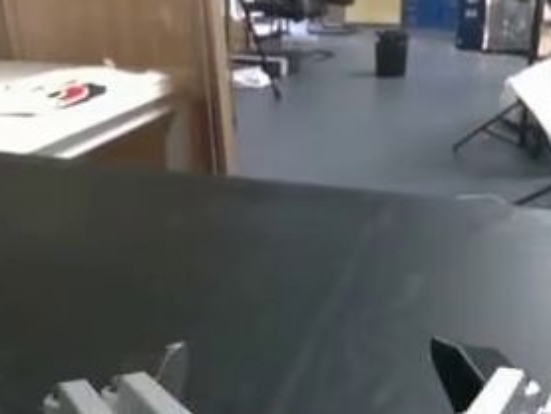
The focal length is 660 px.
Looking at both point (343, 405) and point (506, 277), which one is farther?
point (506, 277)

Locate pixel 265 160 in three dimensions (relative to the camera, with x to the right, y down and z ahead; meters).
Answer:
(-0.051, -0.242, 3.401)

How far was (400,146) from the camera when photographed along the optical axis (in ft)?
11.57

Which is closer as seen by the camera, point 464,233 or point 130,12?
point 464,233

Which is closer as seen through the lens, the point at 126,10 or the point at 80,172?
the point at 80,172

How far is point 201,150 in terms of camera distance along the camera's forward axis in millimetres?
1340

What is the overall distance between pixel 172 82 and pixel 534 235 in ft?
2.79

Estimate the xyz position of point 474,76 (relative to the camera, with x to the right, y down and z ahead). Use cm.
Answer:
(154.3, -101.0, 506.0)

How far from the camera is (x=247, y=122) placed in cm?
407.4

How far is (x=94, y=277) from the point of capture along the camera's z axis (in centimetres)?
49.9

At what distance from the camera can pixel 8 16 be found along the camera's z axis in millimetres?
1575

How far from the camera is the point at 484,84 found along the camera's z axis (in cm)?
482.7

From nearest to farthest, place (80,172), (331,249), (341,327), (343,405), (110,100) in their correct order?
1. (343,405)
2. (341,327)
3. (331,249)
4. (80,172)
5. (110,100)

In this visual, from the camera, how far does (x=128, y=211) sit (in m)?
0.62

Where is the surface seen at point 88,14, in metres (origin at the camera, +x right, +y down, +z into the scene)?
(-0.445, -0.456, 1.555)

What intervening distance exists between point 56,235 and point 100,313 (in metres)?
0.14

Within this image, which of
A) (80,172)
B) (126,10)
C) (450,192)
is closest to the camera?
(80,172)

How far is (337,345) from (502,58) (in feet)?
19.12

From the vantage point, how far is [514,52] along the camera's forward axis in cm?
602.4

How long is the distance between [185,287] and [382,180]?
2.63 m

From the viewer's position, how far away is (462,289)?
0.46 metres

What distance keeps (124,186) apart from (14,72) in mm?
776

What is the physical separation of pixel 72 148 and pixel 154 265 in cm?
53.4
